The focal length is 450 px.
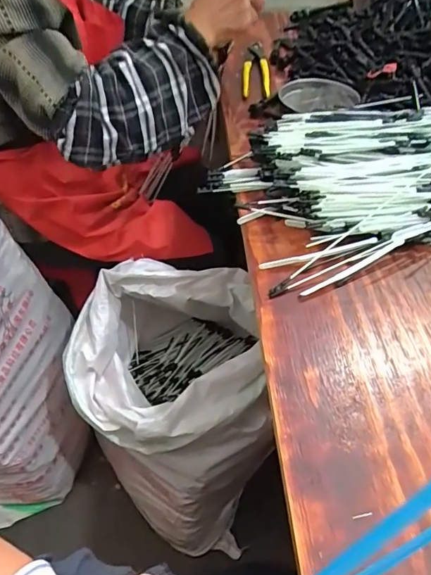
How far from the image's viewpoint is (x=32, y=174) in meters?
0.785

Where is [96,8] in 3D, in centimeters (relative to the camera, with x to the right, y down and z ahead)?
(-18.9, -44.0, 73.2)

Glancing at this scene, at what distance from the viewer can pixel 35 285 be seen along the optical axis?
0.815 m

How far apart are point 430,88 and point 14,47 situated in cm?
61.4

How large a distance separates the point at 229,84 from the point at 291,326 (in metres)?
0.541

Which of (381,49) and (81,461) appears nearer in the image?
(381,49)

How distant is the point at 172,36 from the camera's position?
62.7 centimetres

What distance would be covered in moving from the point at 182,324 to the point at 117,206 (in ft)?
1.040

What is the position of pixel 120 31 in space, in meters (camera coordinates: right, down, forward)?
(-0.160, -0.432, 0.780)

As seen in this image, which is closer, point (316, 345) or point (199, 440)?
point (316, 345)

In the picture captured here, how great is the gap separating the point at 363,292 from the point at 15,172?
2.015 feet

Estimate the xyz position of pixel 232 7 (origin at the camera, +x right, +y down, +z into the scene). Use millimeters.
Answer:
(23, -403, 670)

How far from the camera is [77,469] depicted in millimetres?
1031

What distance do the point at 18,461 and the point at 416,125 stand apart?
2.835 feet

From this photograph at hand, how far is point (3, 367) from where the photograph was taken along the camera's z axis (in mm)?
748

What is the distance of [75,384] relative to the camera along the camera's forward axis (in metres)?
0.752

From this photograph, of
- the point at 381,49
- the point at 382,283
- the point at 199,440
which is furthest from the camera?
the point at 381,49

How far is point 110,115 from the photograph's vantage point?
58.8 cm

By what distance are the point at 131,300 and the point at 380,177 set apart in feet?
1.696

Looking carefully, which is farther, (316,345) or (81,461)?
(81,461)

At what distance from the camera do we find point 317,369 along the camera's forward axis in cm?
44.7

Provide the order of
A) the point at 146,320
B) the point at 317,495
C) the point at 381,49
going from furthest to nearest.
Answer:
the point at 146,320 > the point at 381,49 > the point at 317,495

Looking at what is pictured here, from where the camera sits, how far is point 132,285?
2.583 ft
